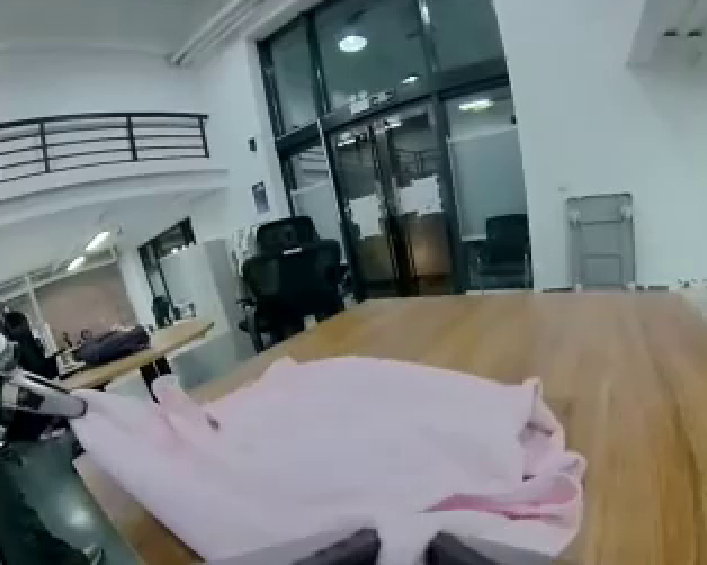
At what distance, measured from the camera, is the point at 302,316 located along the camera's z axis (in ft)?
6.099

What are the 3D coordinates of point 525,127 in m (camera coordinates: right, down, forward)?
(1.692, -1.682, 3.216)

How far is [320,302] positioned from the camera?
6.221 feet

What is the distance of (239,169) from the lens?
557.0cm

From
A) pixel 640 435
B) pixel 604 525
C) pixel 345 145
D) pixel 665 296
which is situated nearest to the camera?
pixel 604 525

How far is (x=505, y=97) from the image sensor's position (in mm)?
3589

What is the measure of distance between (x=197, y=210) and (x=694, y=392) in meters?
7.190

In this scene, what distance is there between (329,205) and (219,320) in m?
2.878

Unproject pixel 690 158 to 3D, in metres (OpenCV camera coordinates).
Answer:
(3.056, -1.401, 2.322)

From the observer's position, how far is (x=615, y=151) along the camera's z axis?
9.002 ft

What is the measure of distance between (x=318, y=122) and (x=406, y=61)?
1441 millimetres

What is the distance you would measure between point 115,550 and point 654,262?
15.242ft

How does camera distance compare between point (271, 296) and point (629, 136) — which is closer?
point (271, 296)

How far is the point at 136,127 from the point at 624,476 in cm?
631.3

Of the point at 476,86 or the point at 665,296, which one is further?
the point at 476,86

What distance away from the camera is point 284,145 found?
530.2cm

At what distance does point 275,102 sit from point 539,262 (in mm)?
4580

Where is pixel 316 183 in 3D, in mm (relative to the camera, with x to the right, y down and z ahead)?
(-568, -1498, 5257)

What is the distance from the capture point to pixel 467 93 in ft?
12.575

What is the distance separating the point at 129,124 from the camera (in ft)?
15.378

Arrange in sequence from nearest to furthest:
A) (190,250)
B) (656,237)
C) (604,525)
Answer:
(604,525) → (656,237) → (190,250)

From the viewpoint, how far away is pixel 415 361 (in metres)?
0.587

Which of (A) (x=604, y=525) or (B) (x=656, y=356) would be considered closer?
(A) (x=604, y=525)
